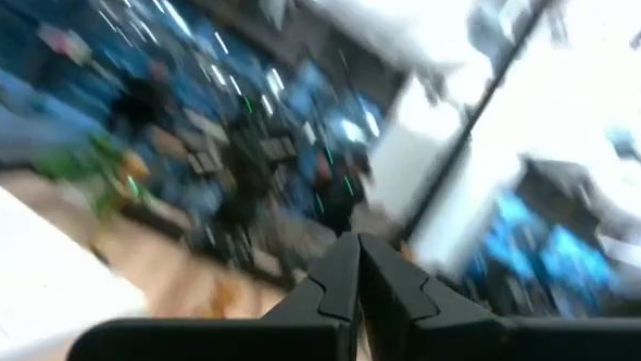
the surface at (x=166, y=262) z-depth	0.626 m
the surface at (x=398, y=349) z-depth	0.065 m
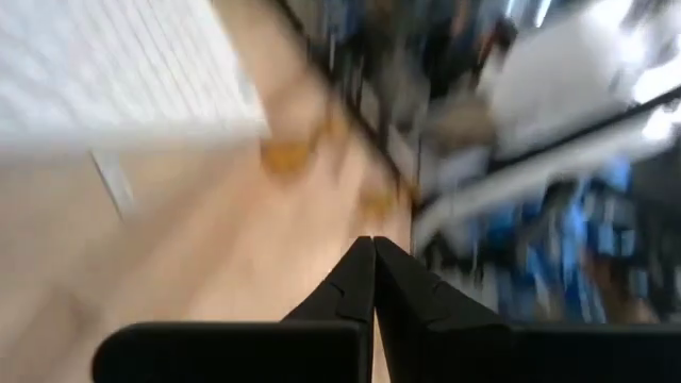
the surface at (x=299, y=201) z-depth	0.438 m
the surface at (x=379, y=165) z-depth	0.753 m
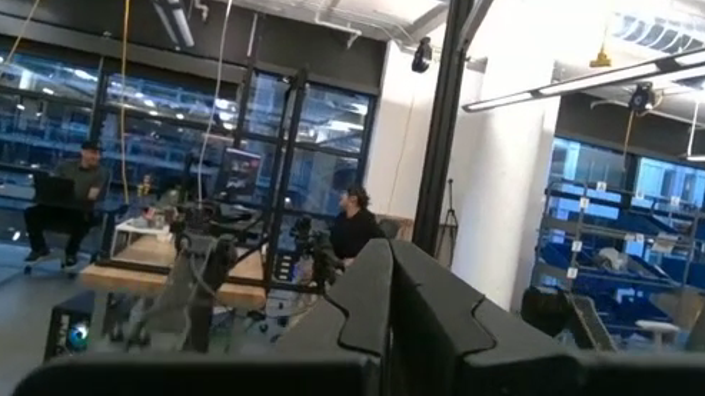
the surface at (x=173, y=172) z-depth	3.675 m
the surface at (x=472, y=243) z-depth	3.473 m
